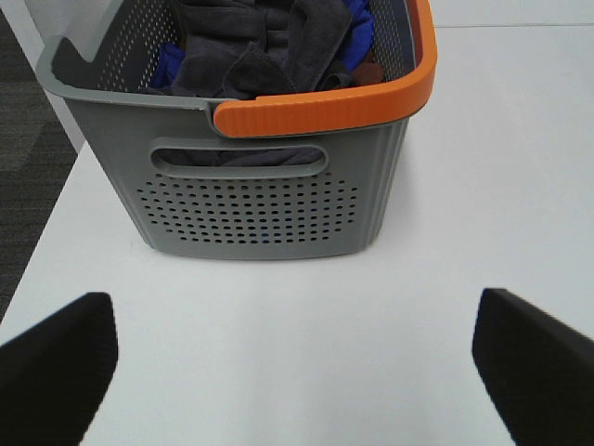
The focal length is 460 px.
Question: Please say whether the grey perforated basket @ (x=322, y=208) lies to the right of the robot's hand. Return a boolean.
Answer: True

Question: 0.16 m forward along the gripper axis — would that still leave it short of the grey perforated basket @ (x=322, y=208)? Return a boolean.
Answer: True

